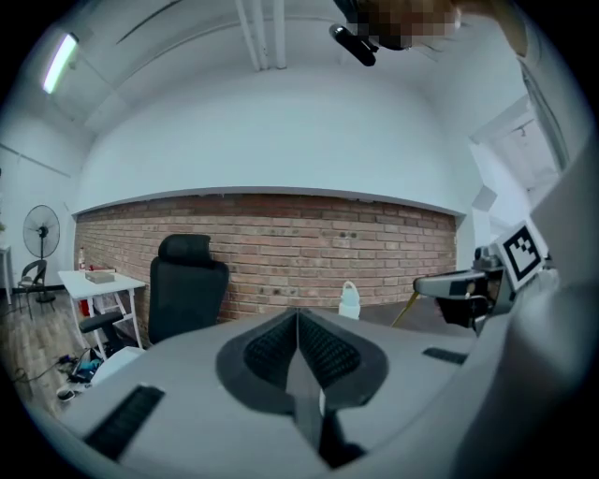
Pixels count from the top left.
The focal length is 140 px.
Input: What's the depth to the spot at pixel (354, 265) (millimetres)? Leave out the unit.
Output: 819
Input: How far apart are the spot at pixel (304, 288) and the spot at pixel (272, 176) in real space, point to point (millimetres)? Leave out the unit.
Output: 655
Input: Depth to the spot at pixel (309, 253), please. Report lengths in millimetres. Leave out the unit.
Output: 817
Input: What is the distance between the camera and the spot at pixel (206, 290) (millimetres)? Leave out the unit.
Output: 616
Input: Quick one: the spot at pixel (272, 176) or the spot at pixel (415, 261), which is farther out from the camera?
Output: spot at pixel (415, 261)
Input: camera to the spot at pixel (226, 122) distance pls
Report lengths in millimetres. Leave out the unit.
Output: 748
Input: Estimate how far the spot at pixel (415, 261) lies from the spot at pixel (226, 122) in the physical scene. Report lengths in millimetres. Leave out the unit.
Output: 1656
